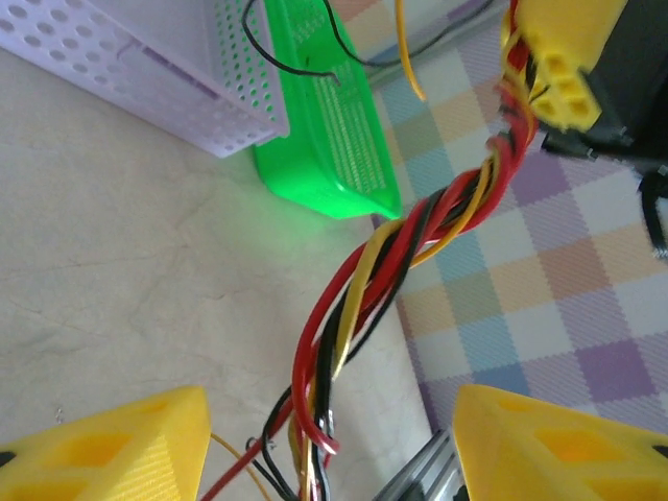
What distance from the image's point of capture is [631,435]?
0.07 m

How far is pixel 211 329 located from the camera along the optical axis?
34.0 cm

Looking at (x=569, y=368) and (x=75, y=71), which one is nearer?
(x=75, y=71)

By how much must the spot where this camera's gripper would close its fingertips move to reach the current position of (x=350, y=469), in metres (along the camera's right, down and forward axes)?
(0.023, 0.203, 0.354)

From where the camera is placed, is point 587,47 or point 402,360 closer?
point 587,47

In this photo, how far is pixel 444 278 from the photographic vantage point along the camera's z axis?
800mm

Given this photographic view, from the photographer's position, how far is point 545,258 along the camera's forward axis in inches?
28.35

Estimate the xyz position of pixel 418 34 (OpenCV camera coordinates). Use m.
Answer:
(0.181, -0.438, 0.821)

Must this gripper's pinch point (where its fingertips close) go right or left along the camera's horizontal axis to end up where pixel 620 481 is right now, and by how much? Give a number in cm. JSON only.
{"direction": "right", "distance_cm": 4.1}

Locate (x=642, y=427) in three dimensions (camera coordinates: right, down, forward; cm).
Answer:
(49.0, 27.4, 63.3)

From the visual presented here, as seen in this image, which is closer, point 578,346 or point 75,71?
point 75,71

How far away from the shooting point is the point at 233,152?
1.376 ft

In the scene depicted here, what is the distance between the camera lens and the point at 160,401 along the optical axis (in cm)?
8.3

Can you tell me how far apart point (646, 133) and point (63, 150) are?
336 millimetres

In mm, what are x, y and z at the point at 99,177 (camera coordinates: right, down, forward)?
(-165, -53, 294)

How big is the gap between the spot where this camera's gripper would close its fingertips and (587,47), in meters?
0.17

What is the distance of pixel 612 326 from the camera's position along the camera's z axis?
0.66 m

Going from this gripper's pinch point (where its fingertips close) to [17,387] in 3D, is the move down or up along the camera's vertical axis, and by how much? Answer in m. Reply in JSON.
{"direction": "down", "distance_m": 0.035}

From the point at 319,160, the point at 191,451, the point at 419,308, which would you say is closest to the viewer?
the point at 191,451

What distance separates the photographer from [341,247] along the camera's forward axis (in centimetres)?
62.6

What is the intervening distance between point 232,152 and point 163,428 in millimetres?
379

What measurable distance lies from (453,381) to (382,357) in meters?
0.23

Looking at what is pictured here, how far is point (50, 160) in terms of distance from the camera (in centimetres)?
26.6

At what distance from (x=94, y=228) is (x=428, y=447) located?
605 millimetres

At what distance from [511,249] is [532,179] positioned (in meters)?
0.14

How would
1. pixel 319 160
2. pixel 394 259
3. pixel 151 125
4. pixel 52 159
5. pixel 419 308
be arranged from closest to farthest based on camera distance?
pixel 394 259
pixel 52 159
pixel 151 125
pixel 319 160
pixel 419 308

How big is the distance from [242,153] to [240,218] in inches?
3.52
